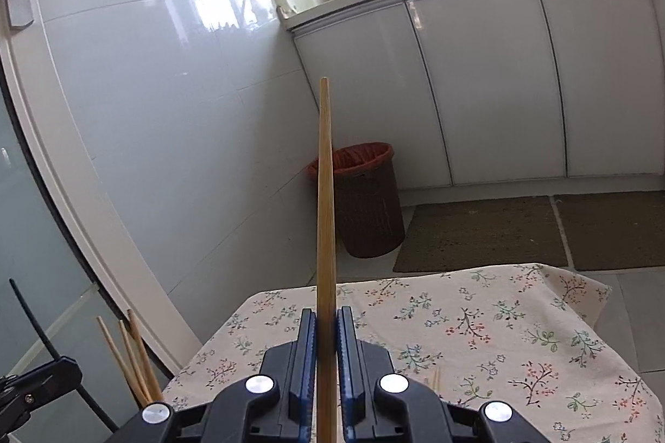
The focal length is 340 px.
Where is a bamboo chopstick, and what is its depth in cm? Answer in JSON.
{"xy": [325, 306], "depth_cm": 12.2}
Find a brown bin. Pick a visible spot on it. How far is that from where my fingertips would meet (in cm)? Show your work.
Where the fingertips would meet: pixel (329, 331), depth ≈ 12.9 cm
Brown bin: pixel (370, 228), depth ≈ 98.9 cm
Ahead = object depth - fingertip depth = 98.9 - 12.9 = 86.0 cm
Right of the fingertips ≈ 13.0 cm
Down from the fingertips ≈ -6.9 cm
Total distance = √(ahead² + right² + down²) = √(86.0² + 13.0² + (-6.9)²) = 87.3 cm
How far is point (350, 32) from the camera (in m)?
0.906
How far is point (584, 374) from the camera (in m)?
0.247
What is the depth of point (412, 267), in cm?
92.3
